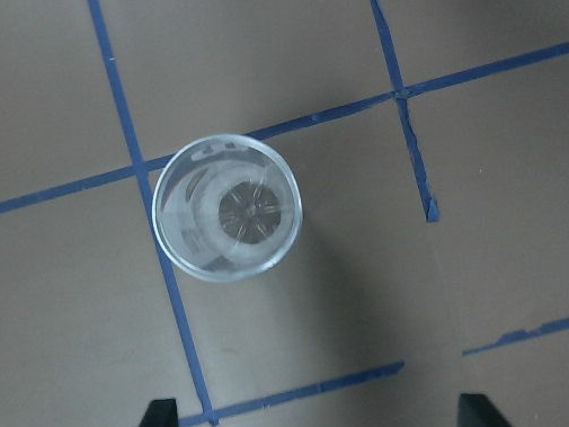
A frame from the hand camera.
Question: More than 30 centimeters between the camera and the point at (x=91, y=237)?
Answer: yes

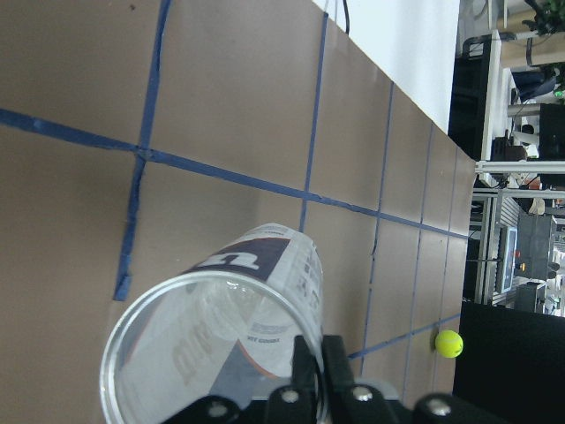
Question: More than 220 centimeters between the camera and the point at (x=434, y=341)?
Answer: no

